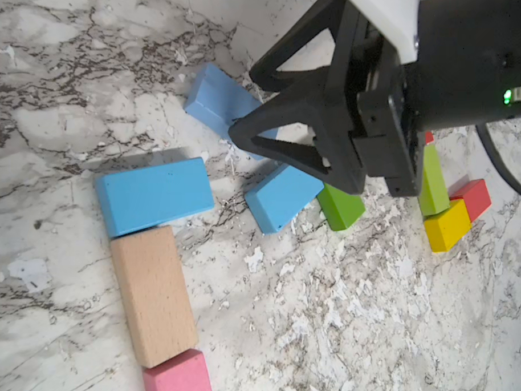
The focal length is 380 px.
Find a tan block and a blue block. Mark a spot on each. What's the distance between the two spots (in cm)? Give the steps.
Tan block: pixel (145, 253), depth ~ 19.2 cm
Blue block: pixel (153, 196), depth ~ 19.9 cm
Offset across the image ~ 2.7 cm
Depth offset = 19.9 - 19.2 = 0.7 cm
Distance = sqrt(offset across the image**2 + depth offset**2) = sqrt(2.7**2 + 0.7**2) = 2.8 cm
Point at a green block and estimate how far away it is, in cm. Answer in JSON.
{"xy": [343, 208], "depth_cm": 28.1}
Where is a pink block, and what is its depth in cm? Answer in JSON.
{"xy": [176, 383], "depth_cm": 18.8}
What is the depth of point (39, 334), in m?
0.172
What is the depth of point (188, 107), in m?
0.229
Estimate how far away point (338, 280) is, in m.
0.289
